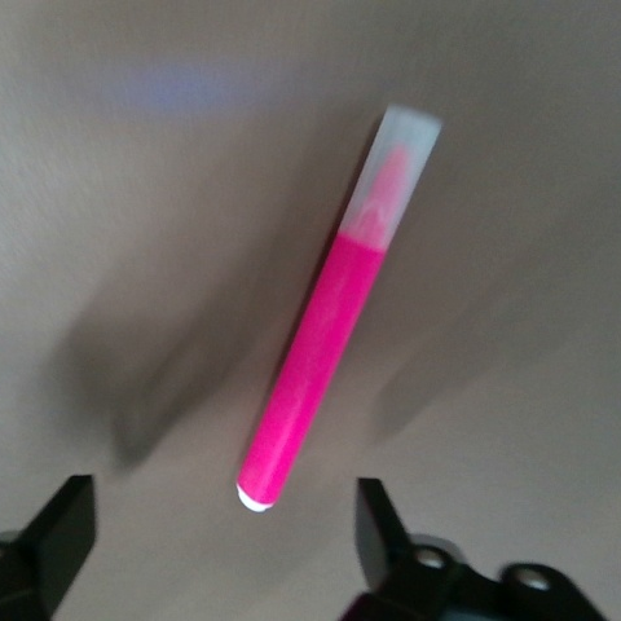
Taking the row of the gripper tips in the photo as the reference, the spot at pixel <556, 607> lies below it.
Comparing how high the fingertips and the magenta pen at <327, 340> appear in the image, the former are lower.
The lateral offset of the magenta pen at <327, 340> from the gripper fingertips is 30 millimeters to the right.
